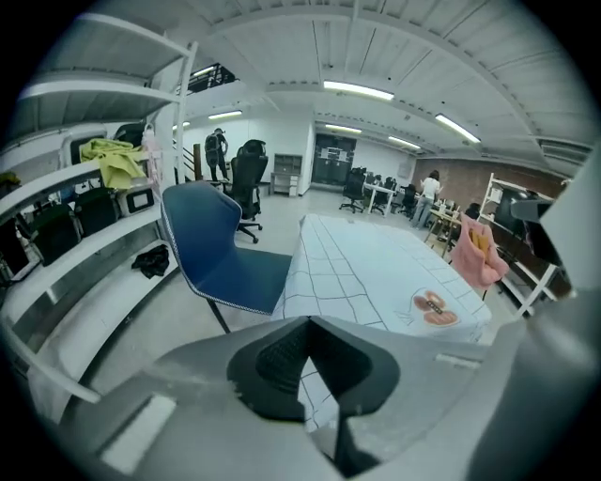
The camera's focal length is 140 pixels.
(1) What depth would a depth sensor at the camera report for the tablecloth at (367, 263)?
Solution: The scene depth at the tablecloth at (367, 263) is 0.39 meters.
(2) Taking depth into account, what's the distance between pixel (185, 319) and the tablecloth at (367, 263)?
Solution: Measured in 3D, the distance from pixel (185, 319) to the tablecloth at (367, 263) is 1.16 meters.
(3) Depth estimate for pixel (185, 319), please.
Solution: The scene depth at pixel (185, 319) is 0.73 meters.
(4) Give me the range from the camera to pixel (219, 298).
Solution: Pixel (219, 298) has a depth from the camera of 0.47 meters.
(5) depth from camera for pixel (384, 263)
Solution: The camera is separated from pixel (384, 263) by 0.41 meters.
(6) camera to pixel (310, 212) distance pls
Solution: Pixel (310, 212) sits 3.07 meters from the camera.
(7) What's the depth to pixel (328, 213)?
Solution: Pixel (328, 213) is at a depth of 3.14 meters.
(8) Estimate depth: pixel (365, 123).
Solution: From where the picture was taken, pixel (365, 123) is about 3.62 meters away.
